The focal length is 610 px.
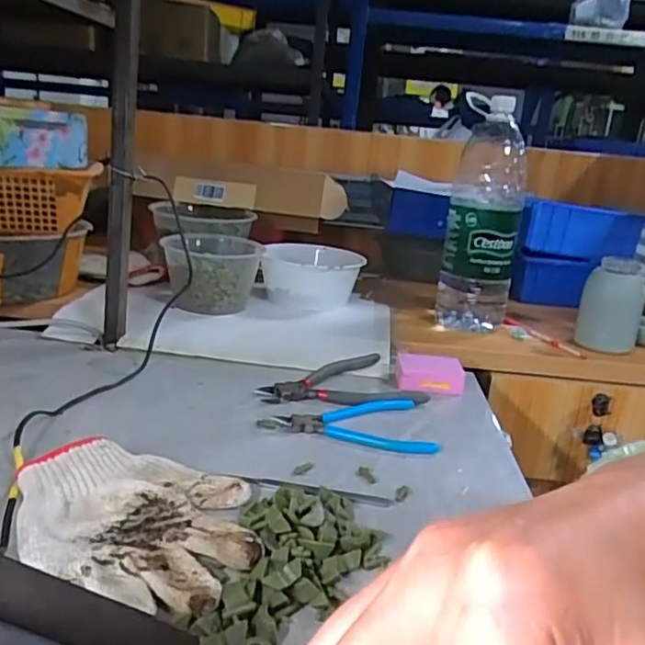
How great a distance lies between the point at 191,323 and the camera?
821 mm

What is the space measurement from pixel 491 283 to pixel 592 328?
0.158 m

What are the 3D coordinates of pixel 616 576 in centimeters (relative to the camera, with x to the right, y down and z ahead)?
(7.1, 6.2, 14.9)

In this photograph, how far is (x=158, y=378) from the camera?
680 millimetres

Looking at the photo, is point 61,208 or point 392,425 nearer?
point 392,425

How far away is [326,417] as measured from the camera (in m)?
0.602

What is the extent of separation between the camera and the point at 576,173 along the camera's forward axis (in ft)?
4.164

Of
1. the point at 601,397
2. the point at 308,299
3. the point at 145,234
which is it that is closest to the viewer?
the point at 601,397

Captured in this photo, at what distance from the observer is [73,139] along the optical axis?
0.832m

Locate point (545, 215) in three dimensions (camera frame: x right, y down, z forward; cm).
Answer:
(36.8, -17.7, 101.6)

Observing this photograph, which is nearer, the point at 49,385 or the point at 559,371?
the point at 49,385

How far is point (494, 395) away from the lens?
0.833m

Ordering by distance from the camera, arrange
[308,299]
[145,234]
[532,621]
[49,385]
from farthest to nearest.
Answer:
[145,234], [308,299], [49,385], [532,621]

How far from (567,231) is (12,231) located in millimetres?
855

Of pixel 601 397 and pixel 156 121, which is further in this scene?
pixel 156 121

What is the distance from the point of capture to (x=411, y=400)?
2.122ft

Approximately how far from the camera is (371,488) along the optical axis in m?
0.494

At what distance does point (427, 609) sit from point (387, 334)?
2.246 feet

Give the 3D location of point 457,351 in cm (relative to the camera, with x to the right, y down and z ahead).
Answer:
(18.1, 3.9, 82.5)

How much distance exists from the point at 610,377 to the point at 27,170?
0.804 meters

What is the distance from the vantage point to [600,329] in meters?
0.878

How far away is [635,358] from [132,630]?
77.8 cm

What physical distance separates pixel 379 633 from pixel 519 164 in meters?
0.785
